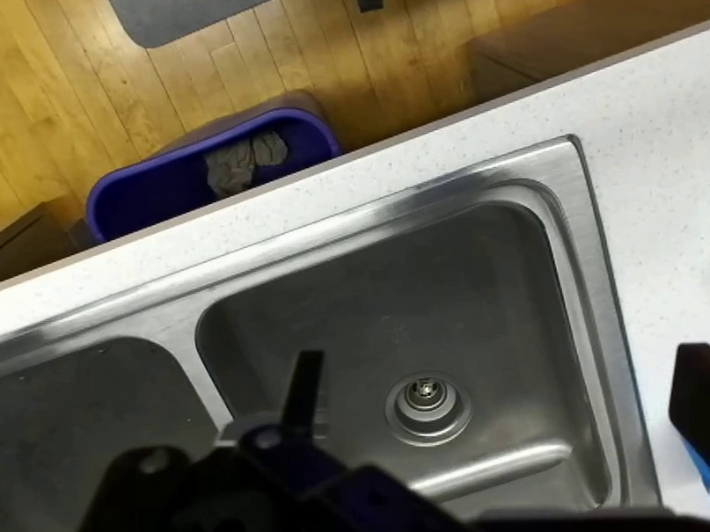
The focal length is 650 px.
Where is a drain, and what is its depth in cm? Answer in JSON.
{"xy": [428, 400], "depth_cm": 81.5}
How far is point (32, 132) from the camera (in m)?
1.418
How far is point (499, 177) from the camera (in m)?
0.575
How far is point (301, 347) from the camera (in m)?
0.769
